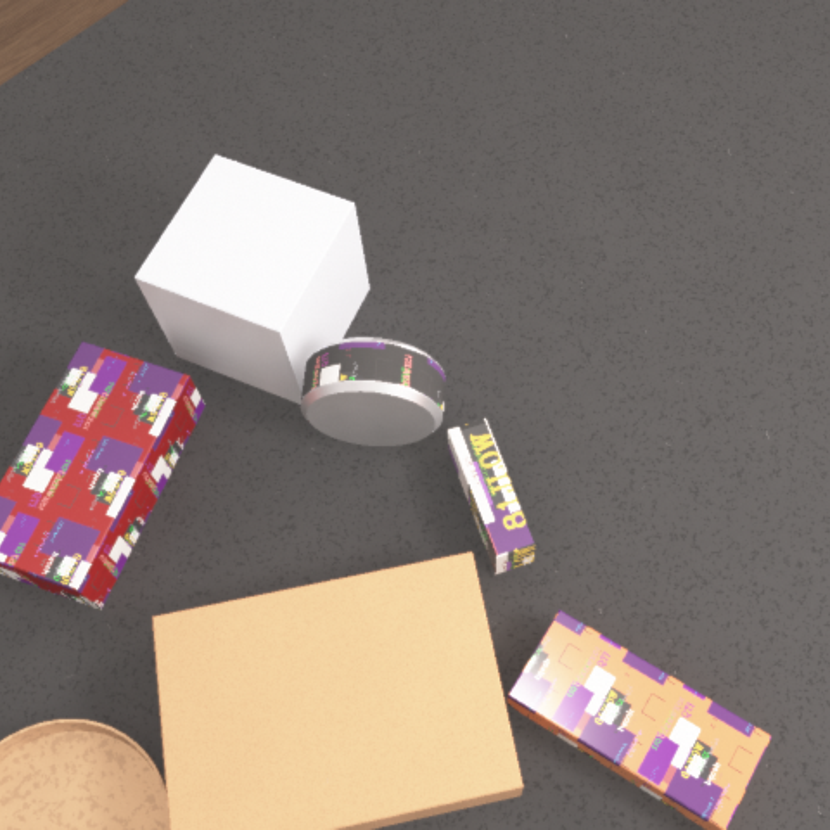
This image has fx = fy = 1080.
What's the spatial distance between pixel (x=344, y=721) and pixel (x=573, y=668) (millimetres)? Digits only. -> 127
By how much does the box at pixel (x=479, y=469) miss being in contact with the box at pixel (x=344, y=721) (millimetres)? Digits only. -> 13
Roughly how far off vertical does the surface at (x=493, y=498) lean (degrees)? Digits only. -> 90
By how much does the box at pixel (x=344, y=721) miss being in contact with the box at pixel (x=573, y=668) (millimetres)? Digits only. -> 3
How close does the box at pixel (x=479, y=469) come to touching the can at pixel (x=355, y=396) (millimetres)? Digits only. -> 6
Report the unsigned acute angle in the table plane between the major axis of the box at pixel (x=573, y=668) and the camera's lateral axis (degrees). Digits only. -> 33
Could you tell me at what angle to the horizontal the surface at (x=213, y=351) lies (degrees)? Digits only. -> 90
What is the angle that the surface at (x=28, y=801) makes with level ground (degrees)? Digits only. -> 0
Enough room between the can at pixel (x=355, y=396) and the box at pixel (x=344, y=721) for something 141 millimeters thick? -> Nope
